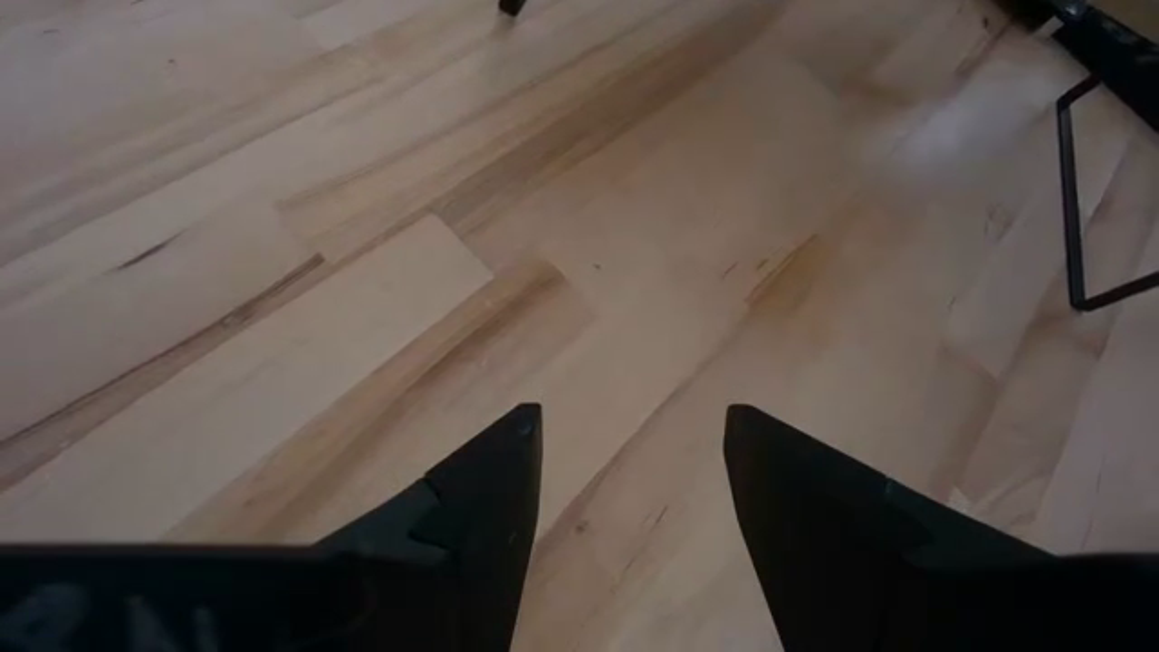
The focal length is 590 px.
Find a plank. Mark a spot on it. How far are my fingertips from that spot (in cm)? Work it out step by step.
Where the fingertips would meet: pixel (637, 434), depth ~ 11.0 cm
Plank: pixel (191, 435), depth ~ 20.6 cm
Ahead = object depth - fingertip depth = 20.6 - 11.0 = 9.6 cm
Right of the fingertips ~ -14.9 cm
Down from the fingertips ~ 1.8 cm
Total distance = sqrt(ahead**2 + right**2 + down**2) = sqrt(9.6**2 + (-14.9)**2 + 1.8**2) = 17.8 cm
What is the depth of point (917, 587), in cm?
5.4
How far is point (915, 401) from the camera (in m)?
0.310
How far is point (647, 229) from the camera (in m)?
0.298
